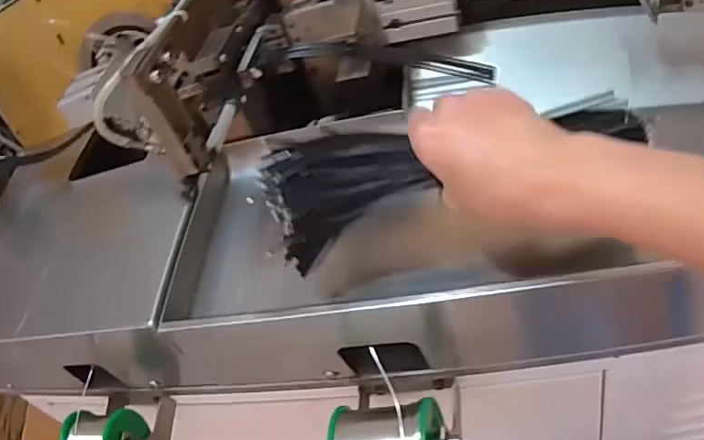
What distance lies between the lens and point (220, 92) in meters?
0.48

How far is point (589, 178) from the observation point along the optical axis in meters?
0.25

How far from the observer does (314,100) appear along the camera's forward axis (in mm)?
598

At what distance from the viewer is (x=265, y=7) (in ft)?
1.71

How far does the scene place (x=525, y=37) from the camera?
0.47 metres

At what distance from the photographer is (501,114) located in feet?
0.94

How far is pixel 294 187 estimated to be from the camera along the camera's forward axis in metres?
0.37

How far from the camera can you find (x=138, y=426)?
482 mm
